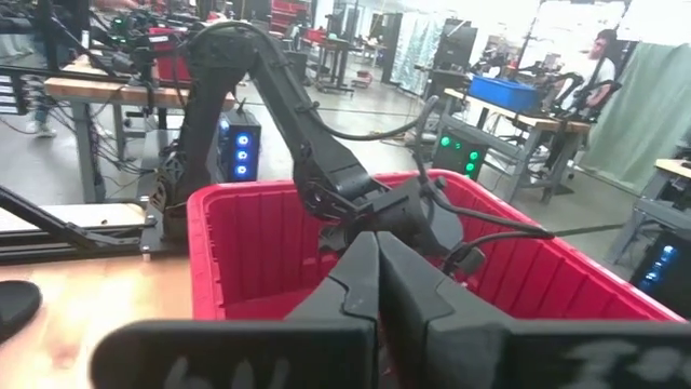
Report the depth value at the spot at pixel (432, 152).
The spot at pixel (432, 152) has a depth from the camera of 404.6 cm.
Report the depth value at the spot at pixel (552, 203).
The spot at pixel (552, 203) has a depth from the camera of 346.0 cm.
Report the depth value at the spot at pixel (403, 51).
The spot at pixel (403, 51) has a depth from the camera of 573.7 cm.
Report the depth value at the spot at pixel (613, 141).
The spot at pixel (613, 141) has a depth from the camera of 450.0 cm.
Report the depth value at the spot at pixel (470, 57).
The spot at pixel (470, 57) has a depth from the camera of 394.8 cm.
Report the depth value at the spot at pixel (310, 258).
The spot at pixel (310, 258) has a depth from the camera of 57.2 cm.
